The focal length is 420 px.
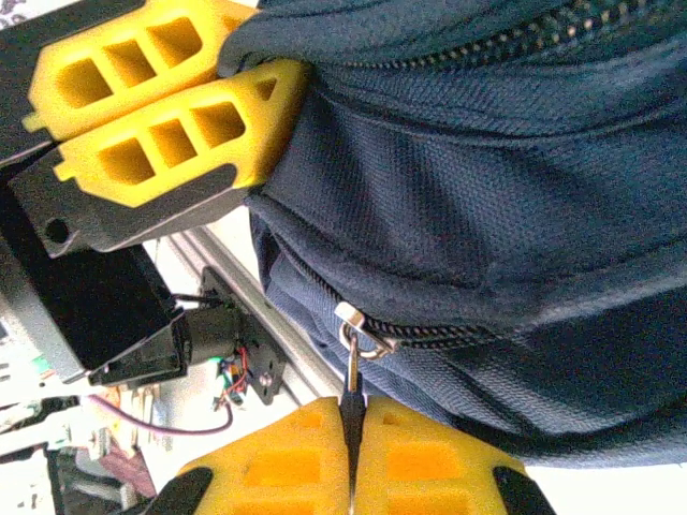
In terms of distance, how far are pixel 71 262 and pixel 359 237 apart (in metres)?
0.077

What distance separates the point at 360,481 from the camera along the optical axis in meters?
0.060

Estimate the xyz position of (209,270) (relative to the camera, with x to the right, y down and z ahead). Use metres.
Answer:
(-0.169, 0.011, 0.533)

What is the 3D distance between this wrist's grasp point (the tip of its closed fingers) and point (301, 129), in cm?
6.9

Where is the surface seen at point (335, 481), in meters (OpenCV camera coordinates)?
(-0.001, 0.032, 0.060)

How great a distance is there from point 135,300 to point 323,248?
6.7 cm

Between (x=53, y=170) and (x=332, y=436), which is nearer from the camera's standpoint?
(x=332, y=436)

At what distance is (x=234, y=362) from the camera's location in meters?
0.492

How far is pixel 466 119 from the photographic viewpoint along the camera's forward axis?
0.079 metres

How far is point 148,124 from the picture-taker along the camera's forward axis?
95 millimetres

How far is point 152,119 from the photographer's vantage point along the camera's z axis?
9.5 centimetres

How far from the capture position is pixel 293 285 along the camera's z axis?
0.119 meters

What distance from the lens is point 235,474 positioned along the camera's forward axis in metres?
0.062

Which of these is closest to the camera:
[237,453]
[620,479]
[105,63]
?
[237,453]

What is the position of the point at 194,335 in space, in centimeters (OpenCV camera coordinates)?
(-15.6, 7.7, 44.1)

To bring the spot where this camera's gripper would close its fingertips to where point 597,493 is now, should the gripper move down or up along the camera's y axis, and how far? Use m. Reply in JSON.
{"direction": "down", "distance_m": 0.076}

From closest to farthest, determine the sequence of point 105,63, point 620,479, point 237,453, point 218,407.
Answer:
point 237,453 < point 105,63 < point 620,479 < point 218,407

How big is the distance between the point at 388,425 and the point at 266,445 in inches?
0.87

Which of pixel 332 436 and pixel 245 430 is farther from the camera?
pixel 245 430

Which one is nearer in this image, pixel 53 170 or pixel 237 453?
pixel 237 453

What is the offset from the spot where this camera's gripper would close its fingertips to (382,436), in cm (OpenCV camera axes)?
(0.6, -0.5, -2.0)

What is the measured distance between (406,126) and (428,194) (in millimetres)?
15

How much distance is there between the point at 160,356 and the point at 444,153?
0.383 meters

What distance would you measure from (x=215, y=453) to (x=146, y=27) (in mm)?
92

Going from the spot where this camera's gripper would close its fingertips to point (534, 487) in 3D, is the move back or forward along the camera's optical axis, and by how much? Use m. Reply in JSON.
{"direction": "back", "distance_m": 0.034}

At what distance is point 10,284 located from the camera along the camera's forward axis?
10.1 centimetres

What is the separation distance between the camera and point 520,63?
0.071 meters
